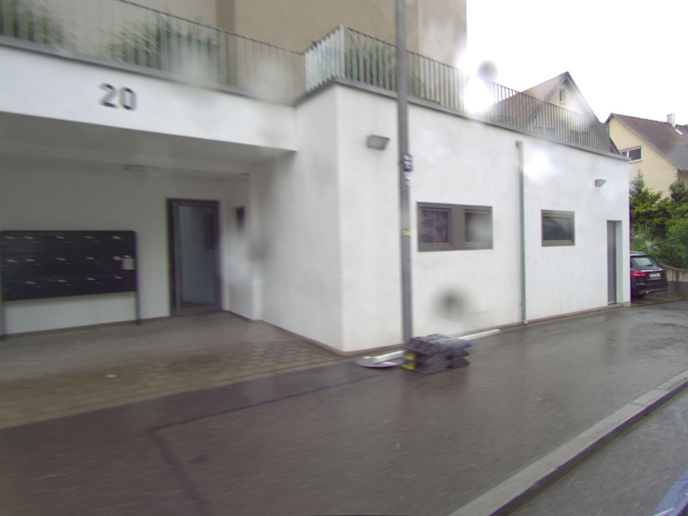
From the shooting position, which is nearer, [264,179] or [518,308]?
[264,179]

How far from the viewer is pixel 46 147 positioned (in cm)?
581

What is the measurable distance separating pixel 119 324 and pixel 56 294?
41.4 inches

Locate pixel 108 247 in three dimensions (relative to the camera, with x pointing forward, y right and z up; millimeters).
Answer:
(7110, -3827, 161)

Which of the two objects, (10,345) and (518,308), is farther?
(518,308)

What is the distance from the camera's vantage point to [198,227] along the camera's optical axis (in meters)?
10.2

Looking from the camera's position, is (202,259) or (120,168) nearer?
(120,168)

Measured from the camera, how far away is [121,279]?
23.6 feet

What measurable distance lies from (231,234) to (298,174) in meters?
2.58

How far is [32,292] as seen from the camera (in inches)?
258

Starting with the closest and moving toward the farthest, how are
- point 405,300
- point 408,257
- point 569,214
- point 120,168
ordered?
point 408,257 → point 405,300 → point 120,168 → point 569,214

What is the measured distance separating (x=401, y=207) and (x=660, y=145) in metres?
33.2

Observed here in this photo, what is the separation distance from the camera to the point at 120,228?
7362 mm

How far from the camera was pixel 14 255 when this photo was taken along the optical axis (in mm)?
6414

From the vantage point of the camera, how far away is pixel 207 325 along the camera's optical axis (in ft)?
24.0

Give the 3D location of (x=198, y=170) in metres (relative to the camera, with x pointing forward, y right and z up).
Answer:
(7.06, -2.37, 1.37)

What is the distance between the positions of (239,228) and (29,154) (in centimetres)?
339

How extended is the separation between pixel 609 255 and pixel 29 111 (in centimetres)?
1193

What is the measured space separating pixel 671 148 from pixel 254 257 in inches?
1357

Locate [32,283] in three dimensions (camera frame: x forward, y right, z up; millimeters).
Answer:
(6532, -4616, -365)

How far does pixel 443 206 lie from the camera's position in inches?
262

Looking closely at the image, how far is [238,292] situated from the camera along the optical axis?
806 centimetres

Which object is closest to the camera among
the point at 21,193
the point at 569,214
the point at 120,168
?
the point at 21,193
